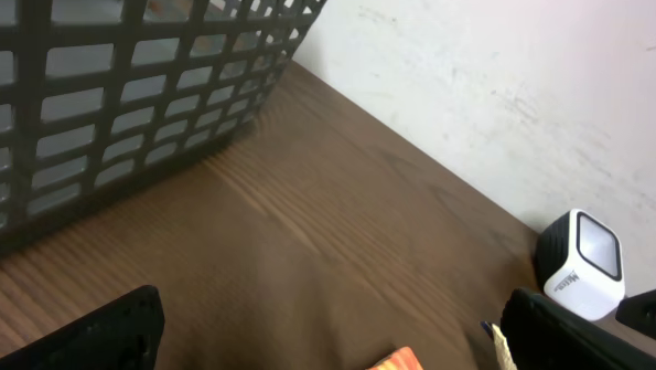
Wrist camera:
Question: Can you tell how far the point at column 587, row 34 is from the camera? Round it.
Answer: Estimated at 46 centimeters.

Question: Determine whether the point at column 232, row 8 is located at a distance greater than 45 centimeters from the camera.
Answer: no

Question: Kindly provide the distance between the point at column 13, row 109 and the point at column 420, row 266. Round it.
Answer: About 35 centimeters.

